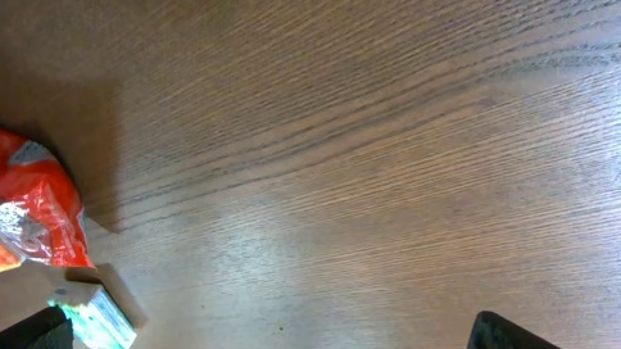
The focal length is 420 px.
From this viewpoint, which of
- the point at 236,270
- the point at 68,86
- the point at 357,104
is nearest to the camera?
the point at 357,104

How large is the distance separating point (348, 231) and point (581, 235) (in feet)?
0.386

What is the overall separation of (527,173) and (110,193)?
0.829 feet

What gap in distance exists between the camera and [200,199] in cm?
26.4

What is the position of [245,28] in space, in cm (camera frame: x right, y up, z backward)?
(-3.0, 6.7, -19.1)

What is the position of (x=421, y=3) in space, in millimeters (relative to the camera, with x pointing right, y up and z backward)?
(44, 68, -171)

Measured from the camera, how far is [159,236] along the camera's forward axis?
0.971ft

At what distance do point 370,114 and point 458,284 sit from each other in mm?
126

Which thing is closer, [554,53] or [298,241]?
[554,53]

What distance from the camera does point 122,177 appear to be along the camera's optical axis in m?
0.268

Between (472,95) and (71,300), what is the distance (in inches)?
13.60

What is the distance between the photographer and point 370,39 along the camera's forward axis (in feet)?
0.603

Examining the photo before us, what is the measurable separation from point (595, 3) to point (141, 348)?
44.6cm

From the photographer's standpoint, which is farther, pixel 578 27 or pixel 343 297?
pixel 343 297

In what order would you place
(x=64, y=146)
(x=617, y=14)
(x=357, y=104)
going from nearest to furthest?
(x=617, y=14) < (x=357, y=104) < (x=64, y=146)

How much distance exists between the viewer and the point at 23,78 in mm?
235

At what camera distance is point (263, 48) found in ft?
0.641

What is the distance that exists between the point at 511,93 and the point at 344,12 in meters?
0.079

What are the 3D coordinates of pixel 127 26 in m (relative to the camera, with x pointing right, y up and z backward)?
(-0.092, 0.075, -0.202)

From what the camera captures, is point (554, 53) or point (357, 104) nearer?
point (554, 53)

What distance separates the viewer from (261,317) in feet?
1.080

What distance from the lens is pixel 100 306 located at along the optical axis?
0.346 m

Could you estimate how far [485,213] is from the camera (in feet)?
0.740
